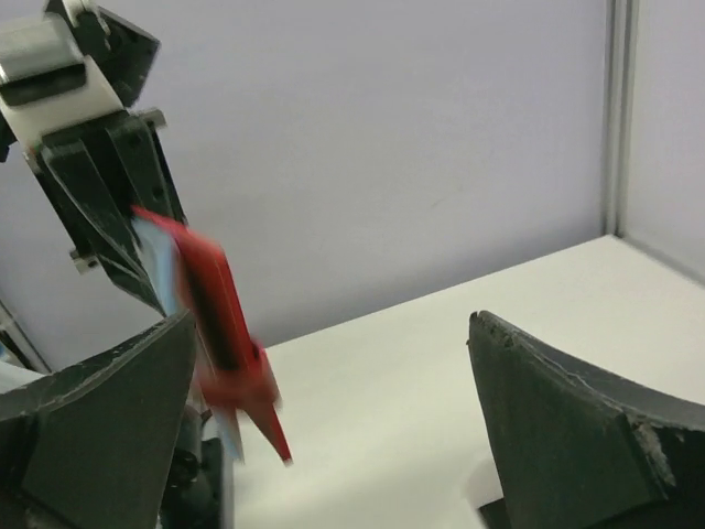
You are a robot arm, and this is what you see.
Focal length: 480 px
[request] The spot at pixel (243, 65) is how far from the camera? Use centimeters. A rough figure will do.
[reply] roughly 64 centimeters
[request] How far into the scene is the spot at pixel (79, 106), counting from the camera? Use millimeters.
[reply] roughly 255 millimeters
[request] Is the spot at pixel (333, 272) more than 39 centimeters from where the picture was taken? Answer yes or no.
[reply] yes
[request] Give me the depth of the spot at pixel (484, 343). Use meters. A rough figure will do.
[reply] roughly 0.13 meters
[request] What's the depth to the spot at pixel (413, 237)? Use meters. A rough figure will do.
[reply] roughly 0.81 meters
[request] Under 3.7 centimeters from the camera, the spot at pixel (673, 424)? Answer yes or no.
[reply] no
